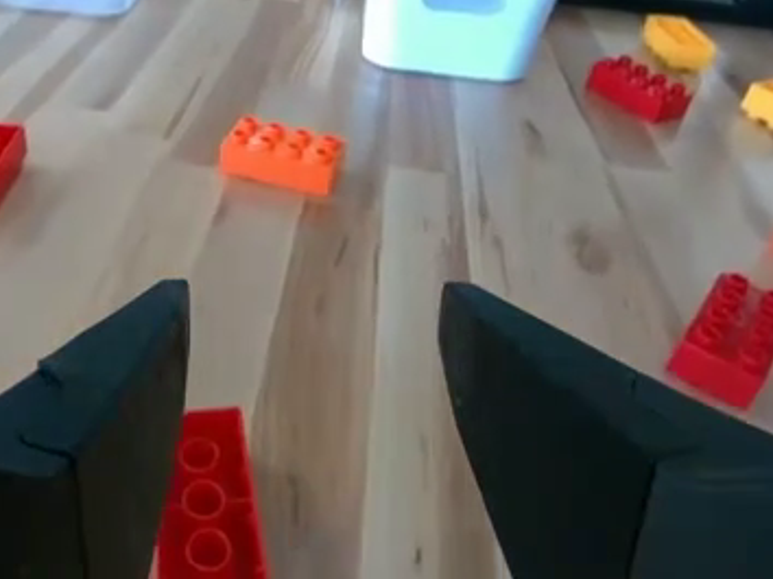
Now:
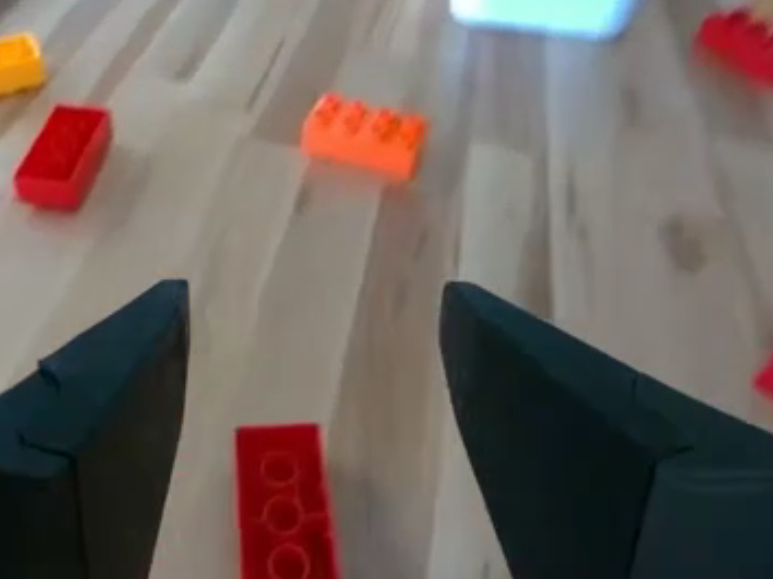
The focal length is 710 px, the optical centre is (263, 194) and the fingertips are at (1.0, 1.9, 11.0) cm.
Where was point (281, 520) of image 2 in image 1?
[201, 505]
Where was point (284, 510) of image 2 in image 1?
[205, 495]
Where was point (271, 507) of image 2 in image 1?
[191, 492]
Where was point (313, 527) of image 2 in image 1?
[235, 512]
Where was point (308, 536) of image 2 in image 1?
[231, 520]
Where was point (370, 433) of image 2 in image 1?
[294, 423]
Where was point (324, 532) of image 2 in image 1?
[247, 516]
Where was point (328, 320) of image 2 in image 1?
[250, 319]
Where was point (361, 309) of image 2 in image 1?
[283, 309]
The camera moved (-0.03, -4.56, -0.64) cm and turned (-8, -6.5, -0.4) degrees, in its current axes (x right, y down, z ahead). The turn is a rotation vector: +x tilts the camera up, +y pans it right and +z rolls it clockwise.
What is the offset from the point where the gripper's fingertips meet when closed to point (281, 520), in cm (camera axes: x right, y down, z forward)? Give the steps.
Match in image 1: (201, 505)
Lens distortion: small
Without the rotation = (201, 505) rotated by (8, 6.5, 0.4) degrees = (281, 392)
Shift in y = 392 - 520 = -128 px
Pixels from centre = 392 - 194 = 198 px
Depth = (focal length * move down - pixels from centre * move ahead) / shift = (710 * (-4.56) - 198 * (-0.64)) / (-128) = (-3237.6 - (-126.72)) / (-128) = -3110.88 / (-128) = 24.3 cm
Right of the camera = (x - centre x) * depth / focal length = (281 - 263) * 24.3 / 710 = 0.6 cm
Down from the camera = (y - centre y) * depth / focal length = (520 - 194) * 24.3 / 710 = 11.2 cm
From the fingertips = (right, down, depth) - fingertips = (0.6, 11.2, 24.3) - (1.0, 1.9, 11.0) = (-0.4, 9.3, 13.3) cm
Would the fingertips close on that exact spot? no
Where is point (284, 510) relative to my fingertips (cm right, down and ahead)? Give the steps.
Match in image 1: (205, 495)
Lens distortion: small
Without the rotation = (205, 495) rotated by (8, 6.5, 0.4) degrees = (285, 383)
Shift in y = 383 - 510 = -127 px
Pixels from centre = 383 - 194 = 189 px
Depth = (focal length * move down - pixels from centre * move ahead) / shift = (710 * (-4.56) - 189 * (-0.64)) / (-127) = (-3237.6 - (-120.96)) / (-127) = -3116.64 / (-127) = 24.5 cm
Right of the camera = (x - centre x) * depth / focal length = (284 - 263) * 24.5 / 710 = 0.7 cm
Down from the camera = (y - centre y) * depth / focal length = (510 - 194) * 24.5 / 710 = 10.9 cm
From the fingertips = (right, down, depth) - fingertips = (0.7, 10.9, 24.5) - (1.0, 1.9, 11.0) = (-0.3, 9.0, 13.5) cm
Would the fingertips close on that exact spot? no
